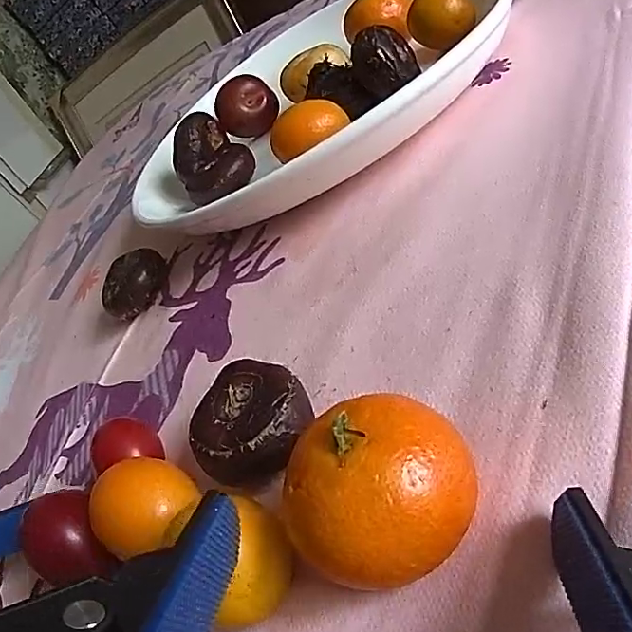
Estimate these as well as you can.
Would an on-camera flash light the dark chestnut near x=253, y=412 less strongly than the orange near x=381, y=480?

yes

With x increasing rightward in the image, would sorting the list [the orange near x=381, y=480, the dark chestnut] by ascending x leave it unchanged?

no

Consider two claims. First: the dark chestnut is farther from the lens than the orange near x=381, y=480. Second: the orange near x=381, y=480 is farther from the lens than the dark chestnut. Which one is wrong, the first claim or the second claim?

the second claim

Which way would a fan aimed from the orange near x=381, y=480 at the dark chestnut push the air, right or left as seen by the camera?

left

